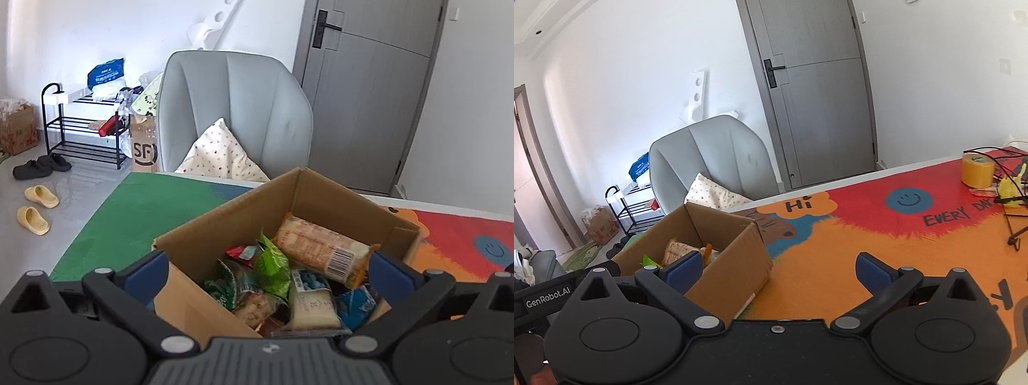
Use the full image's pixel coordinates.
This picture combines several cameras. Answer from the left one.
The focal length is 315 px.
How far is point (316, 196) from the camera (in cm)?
33.3
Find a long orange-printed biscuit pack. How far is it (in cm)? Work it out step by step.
Pixel: (322, 251)
Edges: (313, 269), (329, 229)
Apparent size = √((329 − 313)² + (269 − 229)²) = 43 px
True size ≈ 3.6 cm
Distance = focal length × true size / apparent size = 315 × 3.6 / 43 = 26.4 cm
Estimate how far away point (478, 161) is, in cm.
117.3
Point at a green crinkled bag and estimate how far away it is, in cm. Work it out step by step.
Pixel: (272, 267)
Edges: (253, 262), (291, 271)
Apparent size = √((291 − 253)² + (271 − 262)²) = 39 px
True size ≈ 3.1 cm
Distance = focal length × true size / apparent size = 315 × 3.1 / 39 = 25.0 cm
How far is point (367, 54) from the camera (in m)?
1.64
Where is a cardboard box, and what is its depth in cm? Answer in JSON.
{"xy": [198, 233], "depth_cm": 23.5}
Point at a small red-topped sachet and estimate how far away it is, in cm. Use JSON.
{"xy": [241, 251], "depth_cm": 28.0}
